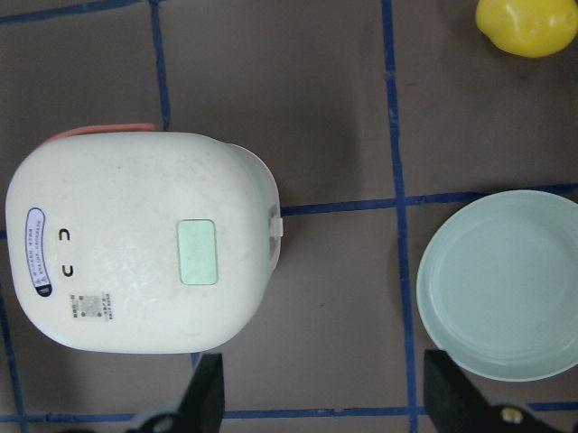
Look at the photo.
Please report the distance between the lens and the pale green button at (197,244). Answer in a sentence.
The pale green button at (197,244) has a depth from the camera of 282 mm.

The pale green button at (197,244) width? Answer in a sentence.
The width across the pale green button at (197,244) works out to 25 mm.

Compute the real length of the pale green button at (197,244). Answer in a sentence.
In real life, the pale green button at (197,244) is about 44 mm long.

